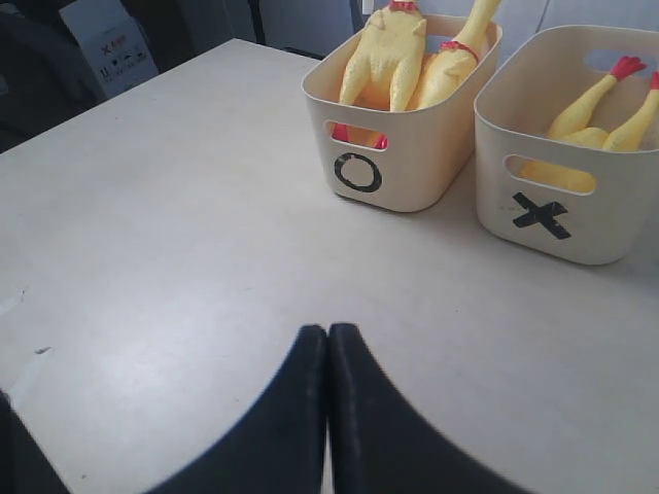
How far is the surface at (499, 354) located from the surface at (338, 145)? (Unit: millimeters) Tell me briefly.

As the crow flies, the surface at (499, 354) to the surface at (338, 145) is 269 millimeters.

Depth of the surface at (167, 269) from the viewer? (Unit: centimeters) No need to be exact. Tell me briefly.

In camera coordinates, the surface at (167, 269) has a depth of 59 centimeters.

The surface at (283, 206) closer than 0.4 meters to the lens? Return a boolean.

false

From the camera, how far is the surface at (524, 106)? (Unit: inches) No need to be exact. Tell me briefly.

The distance between the lens and the surface at (524, 106) is 24 inches.

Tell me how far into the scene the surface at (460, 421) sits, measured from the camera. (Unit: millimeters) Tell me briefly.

The surface at (460, 421) is at a depth of 408 millimeters.

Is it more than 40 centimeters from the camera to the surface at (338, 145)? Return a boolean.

true

